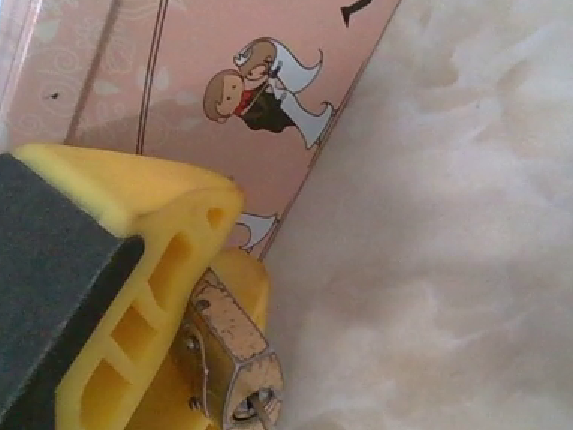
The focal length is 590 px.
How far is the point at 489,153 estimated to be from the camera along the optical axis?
0.129 meters

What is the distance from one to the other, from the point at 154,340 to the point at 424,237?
0.071 meters

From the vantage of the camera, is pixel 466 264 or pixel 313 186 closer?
pixel 466 264

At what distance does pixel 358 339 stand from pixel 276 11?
0.085m

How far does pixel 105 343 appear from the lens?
0.275ft

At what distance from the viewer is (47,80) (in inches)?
5.21

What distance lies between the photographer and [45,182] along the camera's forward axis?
0.096 metres

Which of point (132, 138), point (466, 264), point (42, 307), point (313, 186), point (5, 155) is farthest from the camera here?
point (313, 186)

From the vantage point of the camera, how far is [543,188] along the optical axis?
11.7cm

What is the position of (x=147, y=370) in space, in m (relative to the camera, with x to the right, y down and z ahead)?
(-0.023, 0.026, 0.096)

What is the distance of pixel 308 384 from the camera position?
0.527 ft

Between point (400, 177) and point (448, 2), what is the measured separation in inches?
1.76

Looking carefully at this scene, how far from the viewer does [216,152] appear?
0.162 metres

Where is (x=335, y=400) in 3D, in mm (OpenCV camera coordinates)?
(13, 49, 151)

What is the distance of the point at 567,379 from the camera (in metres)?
0.105

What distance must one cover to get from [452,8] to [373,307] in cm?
7.7

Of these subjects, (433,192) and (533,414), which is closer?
(533,414)

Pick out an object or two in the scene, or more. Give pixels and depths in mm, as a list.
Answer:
- pink rectangular cartoon-printed tin (196,44): 145 mm
- tiny brass padlock (234,358): 96 mm
